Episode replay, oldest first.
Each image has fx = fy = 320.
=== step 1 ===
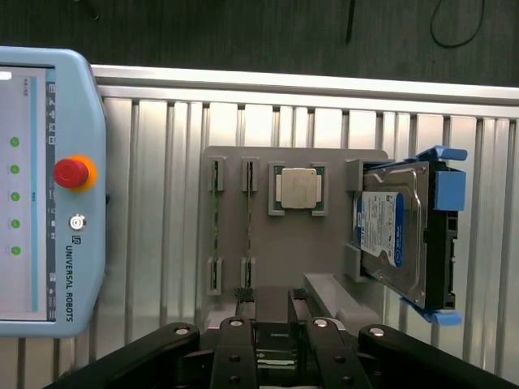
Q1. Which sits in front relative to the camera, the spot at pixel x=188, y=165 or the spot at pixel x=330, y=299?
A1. the spot at pixel x=330, y=299

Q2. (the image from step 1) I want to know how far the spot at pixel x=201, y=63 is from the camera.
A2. 1.190 m

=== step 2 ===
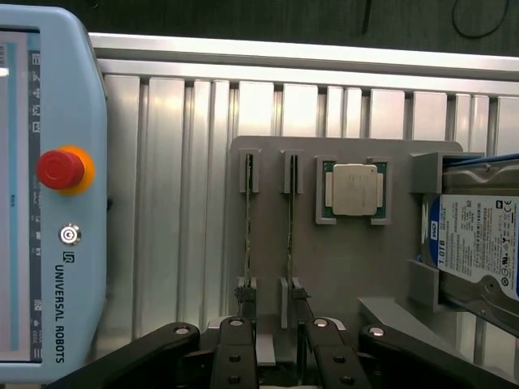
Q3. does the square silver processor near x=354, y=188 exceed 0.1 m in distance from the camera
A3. yep

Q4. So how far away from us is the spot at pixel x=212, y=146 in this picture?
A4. 0.286 m

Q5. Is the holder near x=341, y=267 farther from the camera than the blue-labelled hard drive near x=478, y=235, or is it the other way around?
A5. the holder

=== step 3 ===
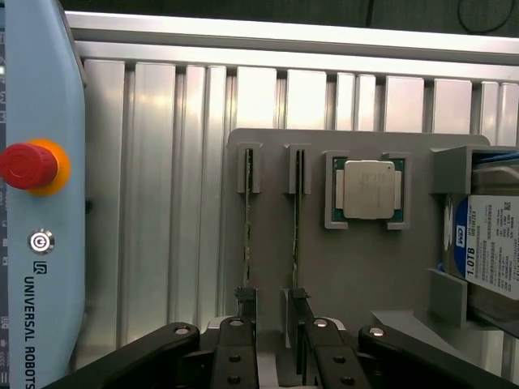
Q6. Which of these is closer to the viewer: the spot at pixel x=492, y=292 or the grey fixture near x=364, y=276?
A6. the spot at pixel x=492, y=292

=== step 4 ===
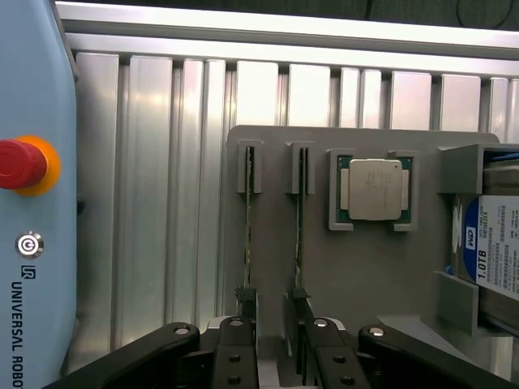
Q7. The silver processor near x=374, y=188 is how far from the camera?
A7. 0.224 m

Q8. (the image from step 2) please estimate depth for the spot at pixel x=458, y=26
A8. 1.167 m

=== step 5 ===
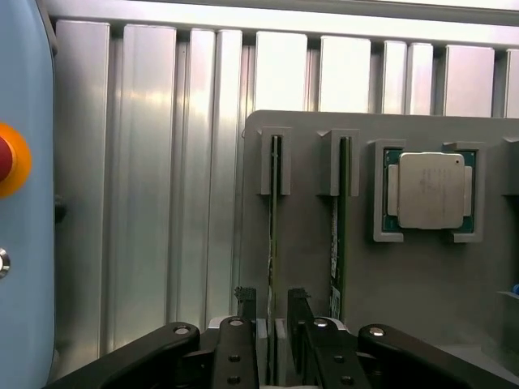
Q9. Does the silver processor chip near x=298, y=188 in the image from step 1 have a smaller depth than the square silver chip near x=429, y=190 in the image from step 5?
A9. nope

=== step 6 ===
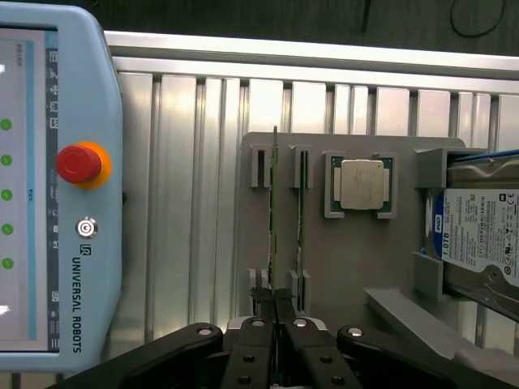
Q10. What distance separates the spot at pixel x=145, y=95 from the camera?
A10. 0.289 m

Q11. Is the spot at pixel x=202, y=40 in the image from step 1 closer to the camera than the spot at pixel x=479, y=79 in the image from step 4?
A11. nope

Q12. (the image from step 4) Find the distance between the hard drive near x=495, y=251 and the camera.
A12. 0.194 m

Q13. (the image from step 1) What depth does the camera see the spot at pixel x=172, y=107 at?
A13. 0.365 m

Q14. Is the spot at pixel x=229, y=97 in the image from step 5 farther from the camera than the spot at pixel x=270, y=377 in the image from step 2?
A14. nope

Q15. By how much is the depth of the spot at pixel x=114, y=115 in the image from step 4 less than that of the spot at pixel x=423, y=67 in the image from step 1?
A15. 1.001 m

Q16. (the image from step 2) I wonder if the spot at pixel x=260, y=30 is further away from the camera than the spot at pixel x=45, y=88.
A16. yep

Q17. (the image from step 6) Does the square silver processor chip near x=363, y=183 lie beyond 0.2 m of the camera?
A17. yep

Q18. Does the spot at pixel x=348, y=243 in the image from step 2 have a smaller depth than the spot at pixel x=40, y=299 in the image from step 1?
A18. yep

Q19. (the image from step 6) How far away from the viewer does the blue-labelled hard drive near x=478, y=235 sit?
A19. 0.223 m

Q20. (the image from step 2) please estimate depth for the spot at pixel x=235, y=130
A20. 0.288 m

